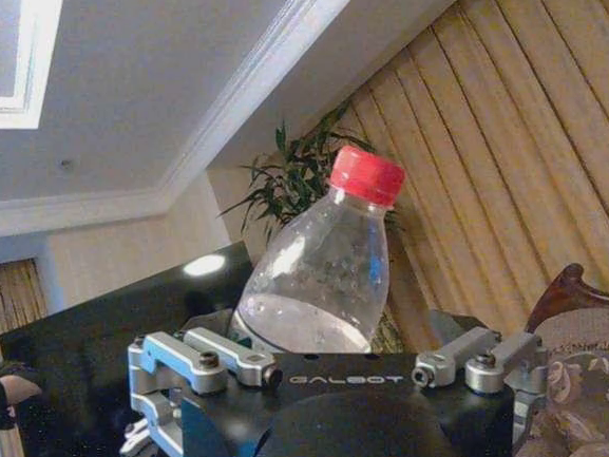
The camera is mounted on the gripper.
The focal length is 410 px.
### The spot at (71, 453) is how far from the camera, in cm? A rough figure will do. Spell it out.
Two hundred seven centimetres.

### How far off is the spot at (276, 22) from whoever took this picture, in cm? A rough figure will do. Spell it out.
Two hundred eight centimetres.

### Could you tell me how far apart the spot at (80, 438) and the spot at (107, 145) really are, in cm? A rough figure will do. Spell it out.
One hundred sixty-three centimetres.

### The spot at (216, 118) vs the spot at (189, 71), which is nearer the lens?
The spot at (189, 71).

### Which object has the greater depth, the spot at (114, 59) or the spot at (107, 145)?
The spot at (107, 145).

### Distance, the spot at (71, 453) to the spot at (114, 59), in cm? A rough figure will do. Spell it out.
One hundred ninety-three centimetres.

### distance from camera to the spot at (80, 438), in cm? A rough figure will do. Spell it out.
Two hundred seven centimetres.

